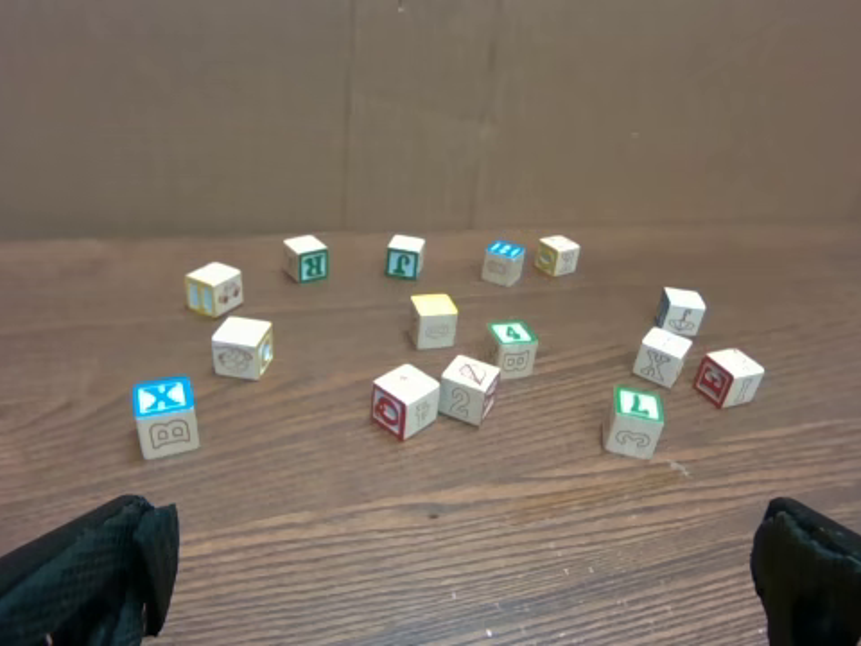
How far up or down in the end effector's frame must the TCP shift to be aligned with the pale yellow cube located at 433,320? down 11.7cm
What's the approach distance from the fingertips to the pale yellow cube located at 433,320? around 32.1cm
